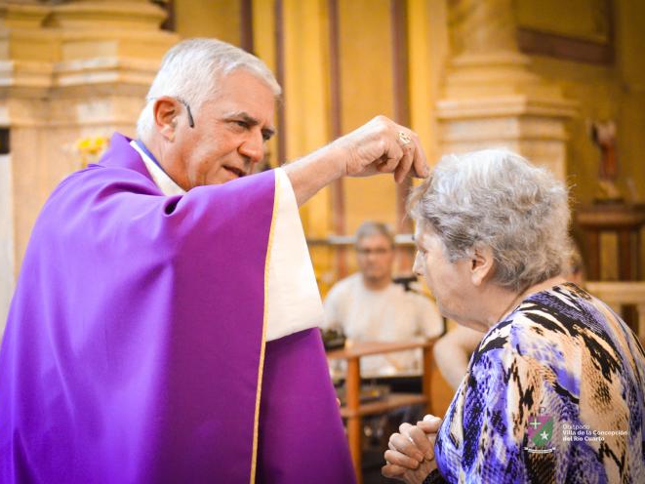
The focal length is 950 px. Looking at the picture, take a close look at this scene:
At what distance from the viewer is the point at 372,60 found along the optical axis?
824 centimetres

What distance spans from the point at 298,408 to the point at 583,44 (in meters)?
8.86

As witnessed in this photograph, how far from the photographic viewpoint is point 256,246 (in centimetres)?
190

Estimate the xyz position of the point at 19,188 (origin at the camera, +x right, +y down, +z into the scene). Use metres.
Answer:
(-1.77, -0.31, 5.53)

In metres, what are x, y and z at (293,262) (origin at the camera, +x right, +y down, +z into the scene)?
(-0.06, 0.04, 1.94)

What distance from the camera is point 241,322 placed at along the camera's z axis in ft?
6.13

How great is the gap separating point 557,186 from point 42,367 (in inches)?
45.9

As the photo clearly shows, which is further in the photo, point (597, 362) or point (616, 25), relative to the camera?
point (616, 25)

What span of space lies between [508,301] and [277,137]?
613 centimetres

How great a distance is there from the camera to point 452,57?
8.10 m

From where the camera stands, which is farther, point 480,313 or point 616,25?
point 616,25

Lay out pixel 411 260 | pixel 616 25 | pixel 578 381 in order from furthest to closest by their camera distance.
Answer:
pixel 616 25 → pixel 411 260 → pixel 578 381

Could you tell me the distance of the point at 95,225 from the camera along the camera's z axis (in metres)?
1.92

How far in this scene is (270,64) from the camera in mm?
7944

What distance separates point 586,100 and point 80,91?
236 inches

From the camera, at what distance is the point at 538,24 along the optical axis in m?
9.30

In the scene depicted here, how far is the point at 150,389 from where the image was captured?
1.80 m

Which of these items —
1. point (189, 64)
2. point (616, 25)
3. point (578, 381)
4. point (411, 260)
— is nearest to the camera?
point (578, 381)

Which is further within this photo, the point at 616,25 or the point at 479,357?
the point at 616,25

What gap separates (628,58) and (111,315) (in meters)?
9.69

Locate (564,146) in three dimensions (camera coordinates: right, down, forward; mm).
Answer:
(1923, -756, 7588)

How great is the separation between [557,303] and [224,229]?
0.68 meters

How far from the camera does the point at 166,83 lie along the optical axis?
2.30 metres
